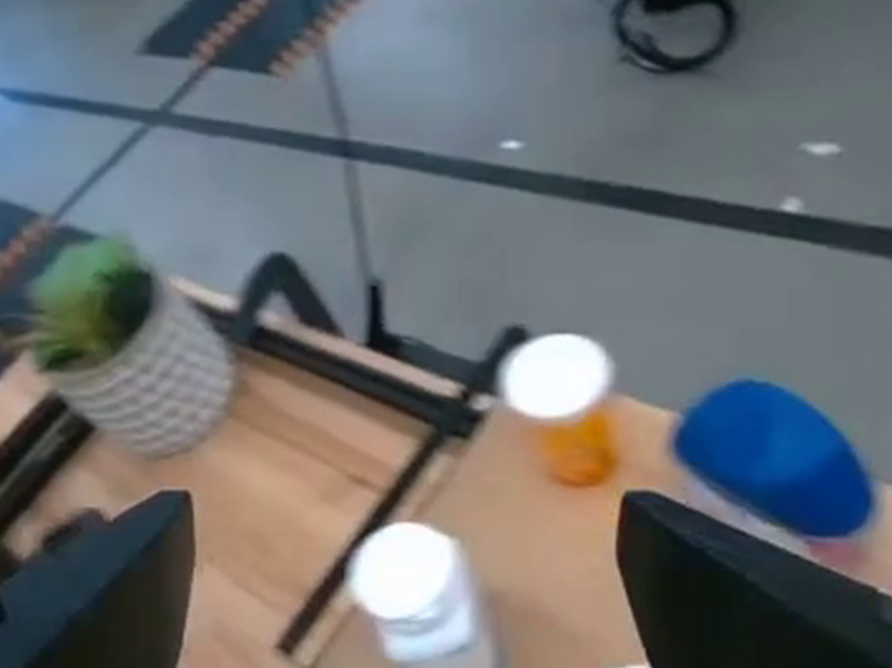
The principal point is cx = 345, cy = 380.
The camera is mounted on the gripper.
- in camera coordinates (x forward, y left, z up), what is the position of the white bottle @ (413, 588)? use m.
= 0.303, -0.028, -0.077
